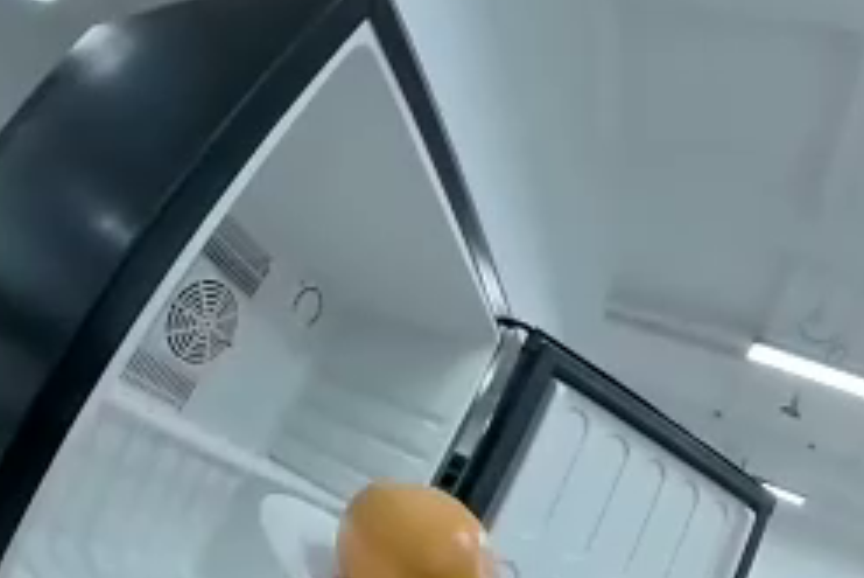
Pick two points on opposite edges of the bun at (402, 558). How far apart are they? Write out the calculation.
Actual span ≈ 7.7 cm
Edge pixels: (337, 558), (494, 558)
Apparent span = 494 - 337 = 157 px
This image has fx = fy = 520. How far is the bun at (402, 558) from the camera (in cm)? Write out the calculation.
Depth = focal length × actual span / apparent span = 520 × 7.7 / 157 = 25.5 cm
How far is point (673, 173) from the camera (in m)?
3.10
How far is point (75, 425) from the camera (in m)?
0.21
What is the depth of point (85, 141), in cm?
28.1
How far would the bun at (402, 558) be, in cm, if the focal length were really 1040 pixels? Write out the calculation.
Depth = focal length × actual span / apparent span = 1040 × 7.7 / 157 = 51.0 cm
